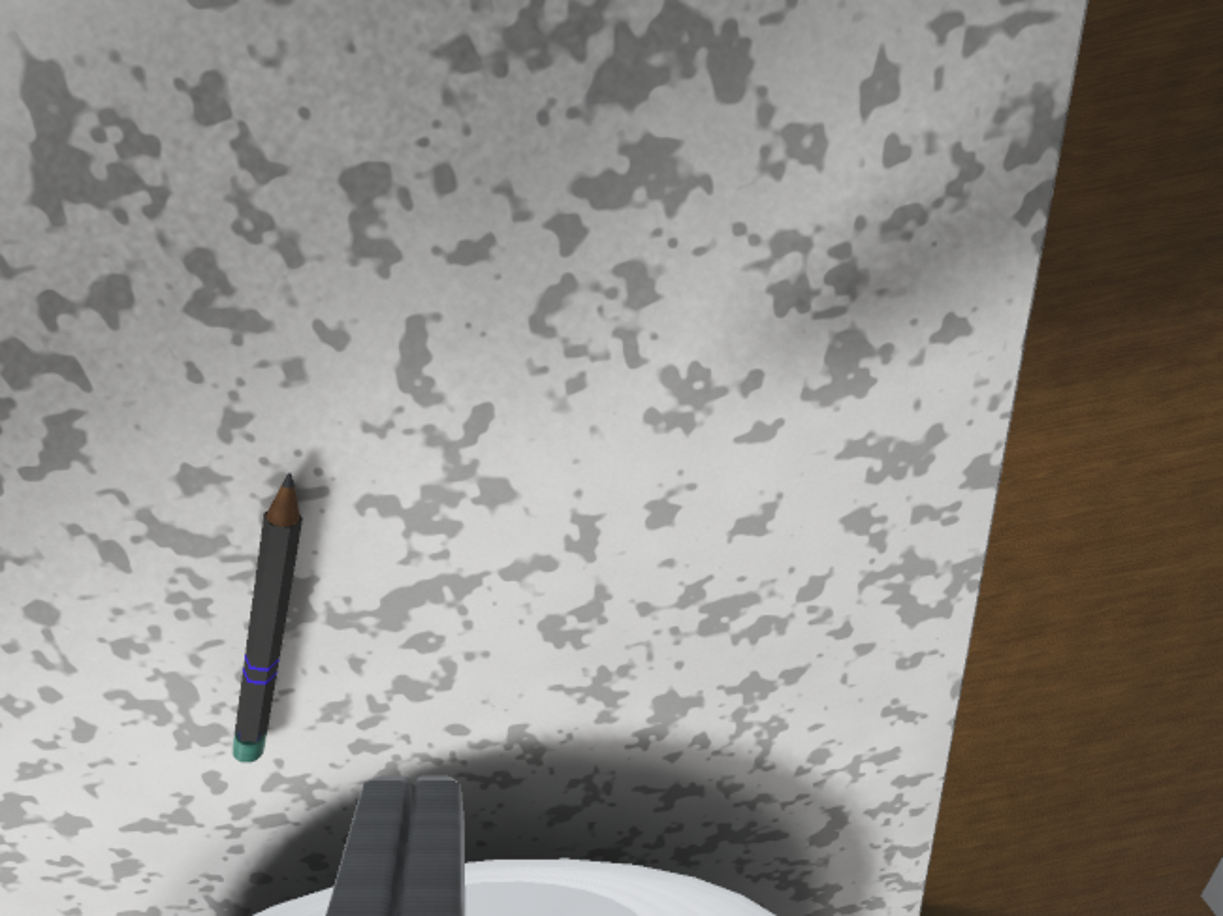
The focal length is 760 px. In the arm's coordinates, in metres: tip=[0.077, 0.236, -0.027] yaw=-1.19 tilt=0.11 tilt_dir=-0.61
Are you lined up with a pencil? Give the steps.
Pencil: pixel (268, 621)
Going straight down, the gripper lands at: (428, 540)
Offset right in the picture: about -0.036 m
Offset up in the picture: about -0.015 m
Picture right, in the arm's axes = (cos(yaw), sin(yaw)) = (cos(-1.19), sin(-1.19)) = (0.372, -0.928)
Picture up, in the arm's axes = (-sin(yaw), cos(yaw)) = (0.928, 0.372)
Move = offset right * picture right + offset up * picture up = -0.036 * (0.372, -0.928) + (-0.015) * (0.928, 0.372) = (-0.027, 0.028) m
New position = tip + move = (0.077, 0.236) + (-0.027, 0.028) = (0.050, 0.264) m
Distance to move = sqrt((-0.027)^2 + 0.028^2) = 0.039 m
Lined up (within 0.02 m)? 0.039 >= 0.02, so no
